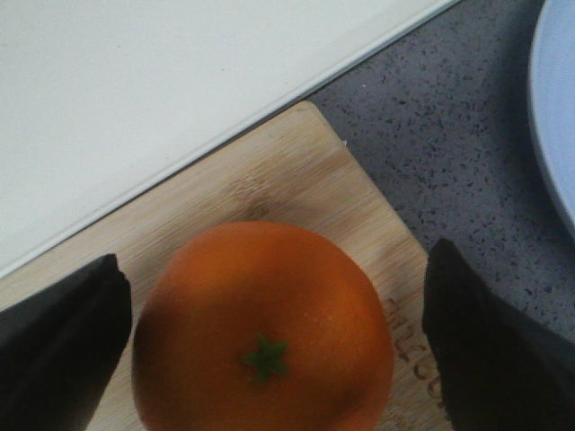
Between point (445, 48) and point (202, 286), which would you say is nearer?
point (202, 286)

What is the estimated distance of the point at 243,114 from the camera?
7.51 inches

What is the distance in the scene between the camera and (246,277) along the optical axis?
0.11 m

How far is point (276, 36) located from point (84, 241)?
0.412ft

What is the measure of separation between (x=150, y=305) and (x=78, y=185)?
9.9 cm

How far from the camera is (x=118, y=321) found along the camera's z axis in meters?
0.10

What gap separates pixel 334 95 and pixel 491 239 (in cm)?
9.1

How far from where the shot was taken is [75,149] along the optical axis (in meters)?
0.20

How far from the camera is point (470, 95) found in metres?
0.20

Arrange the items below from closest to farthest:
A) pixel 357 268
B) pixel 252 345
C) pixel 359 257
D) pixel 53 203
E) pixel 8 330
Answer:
1. pixel 8 330
2. pixel 252 345
3. pixel 357 268
4. pixel 359 257
5. pixel 53 203

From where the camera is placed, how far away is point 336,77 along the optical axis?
20.2 cm

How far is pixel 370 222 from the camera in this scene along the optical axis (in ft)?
0.56

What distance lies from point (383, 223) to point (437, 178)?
0.123 feet

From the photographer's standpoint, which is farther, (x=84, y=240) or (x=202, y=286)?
(x=84, y=240)

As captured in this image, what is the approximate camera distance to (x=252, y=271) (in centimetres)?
11.0

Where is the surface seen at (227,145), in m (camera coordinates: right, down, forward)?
(-0.025, -0.021, 0.184)

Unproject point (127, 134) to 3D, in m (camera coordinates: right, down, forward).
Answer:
(-0.073, -0.028, 0.200)

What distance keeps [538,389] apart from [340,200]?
0.363ft

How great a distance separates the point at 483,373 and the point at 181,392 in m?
0.06

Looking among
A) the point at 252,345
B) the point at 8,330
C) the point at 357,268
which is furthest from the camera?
the point at 357,268

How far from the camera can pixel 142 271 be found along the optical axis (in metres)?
0.17

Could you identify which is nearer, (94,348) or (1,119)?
(94,348)

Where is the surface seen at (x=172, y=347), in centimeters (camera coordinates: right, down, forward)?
(-2.7, 3.6, 10.5)
